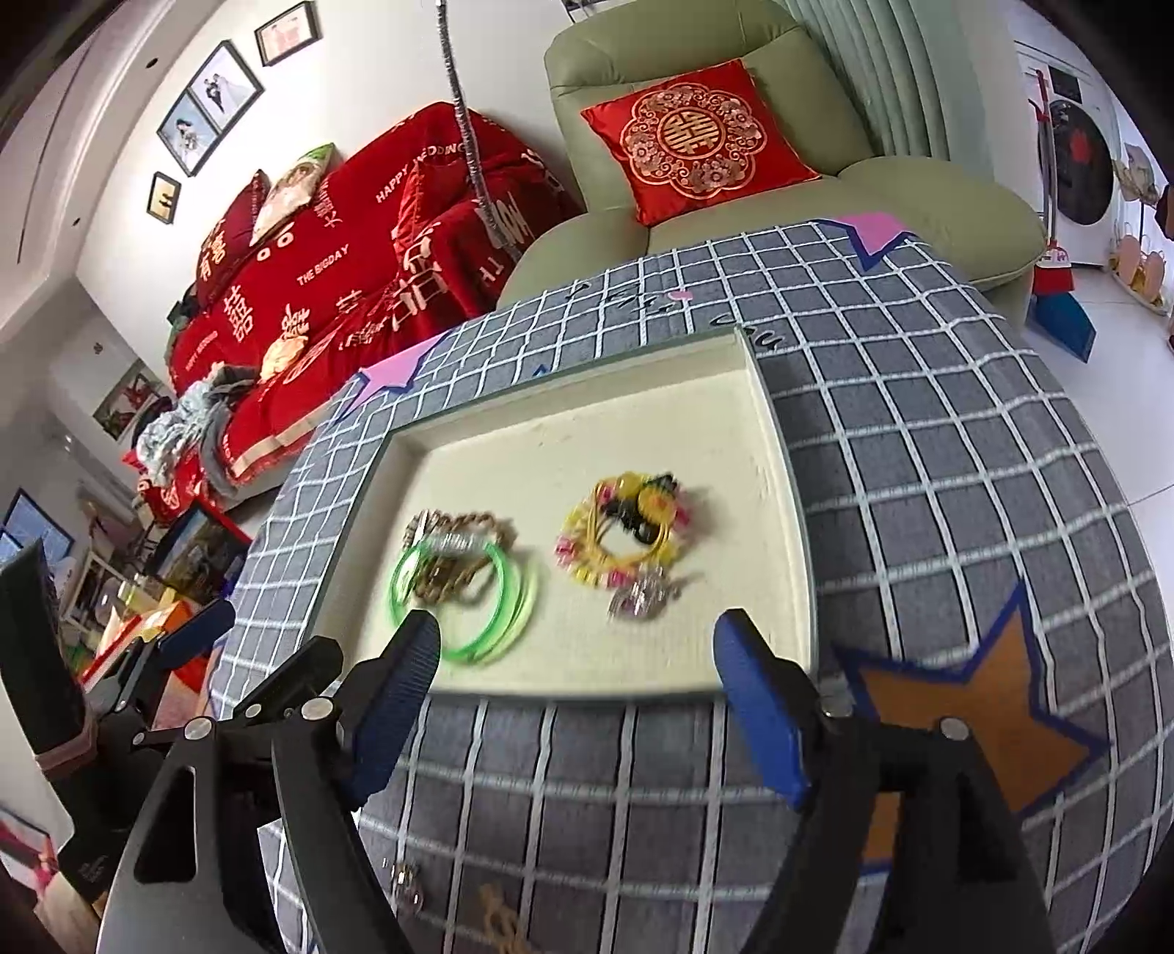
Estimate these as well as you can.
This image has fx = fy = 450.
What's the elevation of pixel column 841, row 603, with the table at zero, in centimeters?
0.0 centimetres

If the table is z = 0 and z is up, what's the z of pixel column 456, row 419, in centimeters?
2.1 centimetres

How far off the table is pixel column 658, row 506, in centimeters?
2.8 centimetres

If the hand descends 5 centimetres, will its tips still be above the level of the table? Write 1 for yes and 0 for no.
1

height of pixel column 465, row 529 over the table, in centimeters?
1.7 centimetres

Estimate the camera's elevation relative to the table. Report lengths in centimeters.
19.2 centimetres

